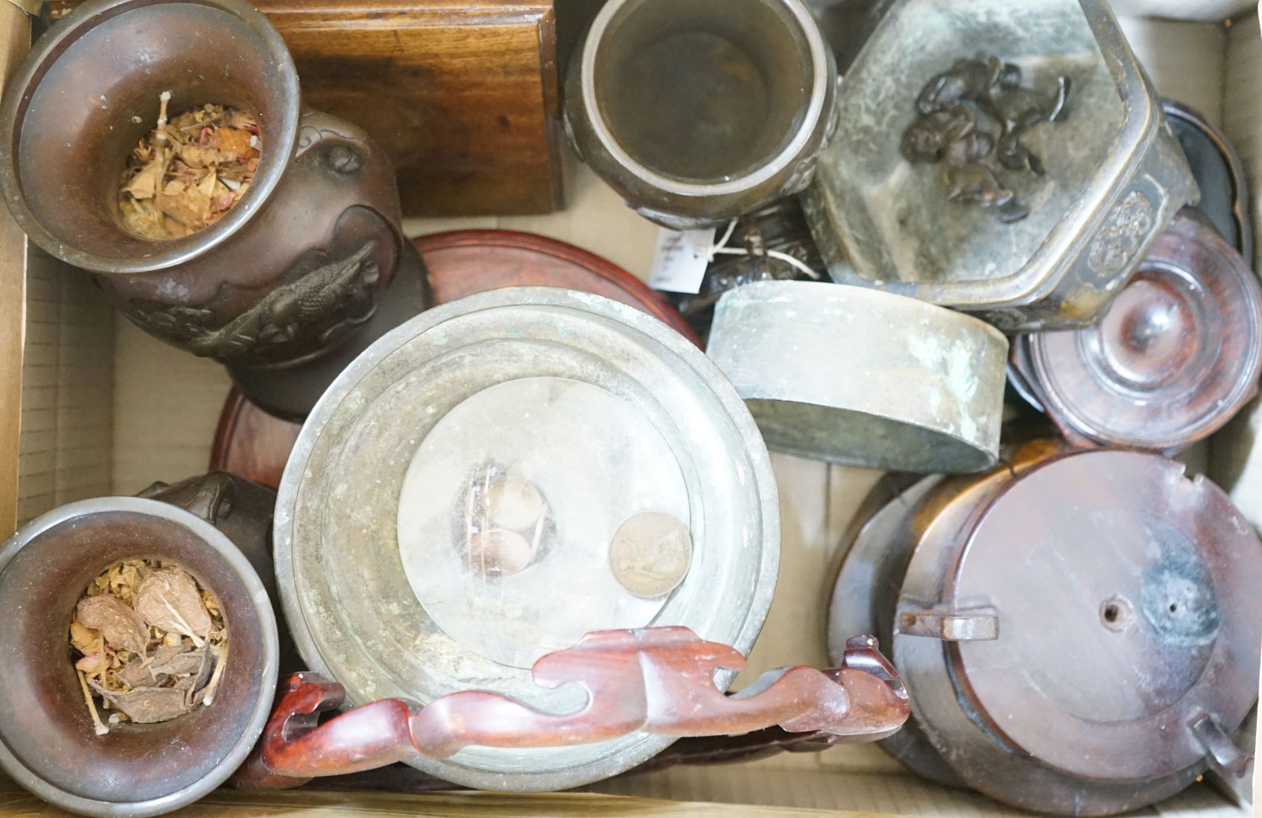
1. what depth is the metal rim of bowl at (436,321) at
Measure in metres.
The metal rim of bowl at (436,321) sits about 0.412m away.
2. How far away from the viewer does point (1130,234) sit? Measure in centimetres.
47.0cm, roughly.
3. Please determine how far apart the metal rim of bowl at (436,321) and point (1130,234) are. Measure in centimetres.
28.2cm
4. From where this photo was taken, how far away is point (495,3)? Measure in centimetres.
It's roughly 44.5cm from the lens.
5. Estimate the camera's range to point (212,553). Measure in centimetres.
Roughly 40.7cm from the viewpoint.
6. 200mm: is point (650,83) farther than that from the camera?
yes
